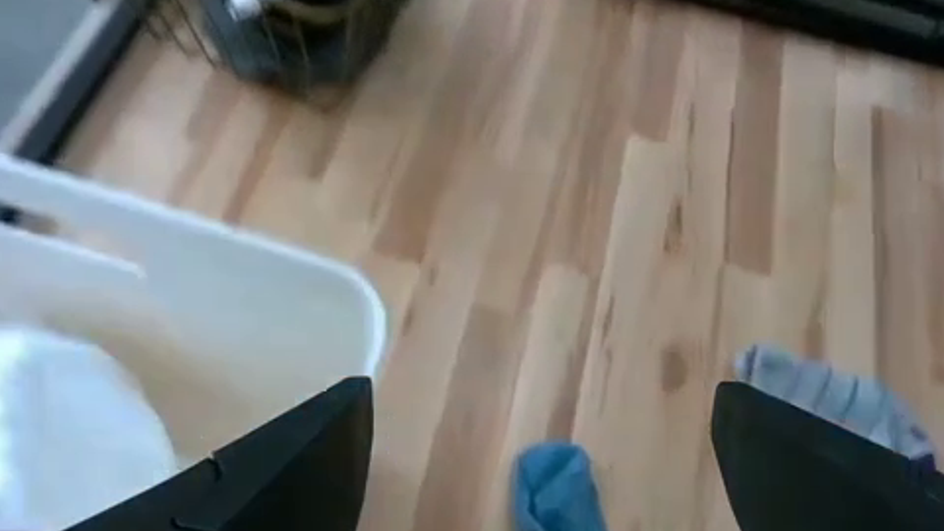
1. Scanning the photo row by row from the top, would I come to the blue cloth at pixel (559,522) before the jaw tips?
no
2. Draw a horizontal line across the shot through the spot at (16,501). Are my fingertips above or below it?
above
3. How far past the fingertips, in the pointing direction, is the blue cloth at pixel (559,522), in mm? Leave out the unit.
231
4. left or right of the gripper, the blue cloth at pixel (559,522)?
right
